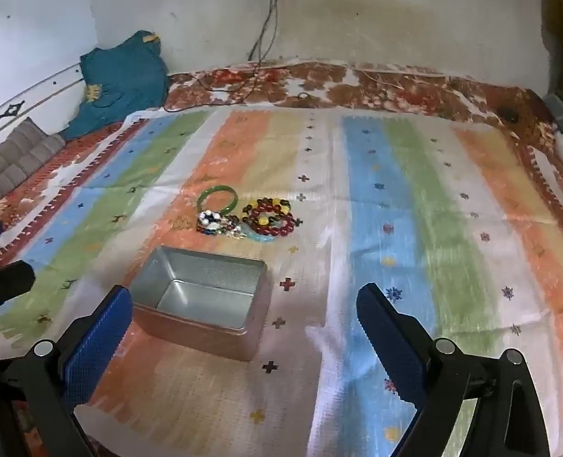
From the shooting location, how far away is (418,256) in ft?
1.238

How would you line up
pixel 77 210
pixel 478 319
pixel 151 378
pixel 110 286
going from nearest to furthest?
pixel 151 378
pixel 478 319
pixel 110 286
pixel 77 210

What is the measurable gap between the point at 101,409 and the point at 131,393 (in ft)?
0.138

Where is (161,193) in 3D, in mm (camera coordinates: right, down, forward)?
(-231, -67, 509)

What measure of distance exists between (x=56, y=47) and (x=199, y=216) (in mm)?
1173

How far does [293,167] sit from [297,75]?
0.576m

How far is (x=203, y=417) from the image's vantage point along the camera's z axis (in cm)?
22.5

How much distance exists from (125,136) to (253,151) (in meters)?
0.453

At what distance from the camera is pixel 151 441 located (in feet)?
0.638

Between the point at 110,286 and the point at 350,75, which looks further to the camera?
the point at 350,75

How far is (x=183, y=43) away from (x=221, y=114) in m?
0.564

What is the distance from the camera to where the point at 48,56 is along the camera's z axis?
2.363 ft

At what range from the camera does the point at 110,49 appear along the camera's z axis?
3.109 ft

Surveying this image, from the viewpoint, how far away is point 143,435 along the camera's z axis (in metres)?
0.198

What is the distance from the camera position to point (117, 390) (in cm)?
23.4

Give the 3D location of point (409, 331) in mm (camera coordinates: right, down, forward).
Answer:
(42, 34, 81)

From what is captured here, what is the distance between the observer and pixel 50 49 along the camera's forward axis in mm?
715

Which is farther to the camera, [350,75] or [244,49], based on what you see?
[244,49]

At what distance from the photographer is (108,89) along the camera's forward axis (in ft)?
2.812

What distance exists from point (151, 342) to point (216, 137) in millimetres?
521

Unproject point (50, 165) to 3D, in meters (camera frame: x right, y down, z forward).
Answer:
(-0.722, -0.192, 0.652)

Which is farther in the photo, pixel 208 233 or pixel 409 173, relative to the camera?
pixel 409 173

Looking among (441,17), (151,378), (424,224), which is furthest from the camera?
(441,17)
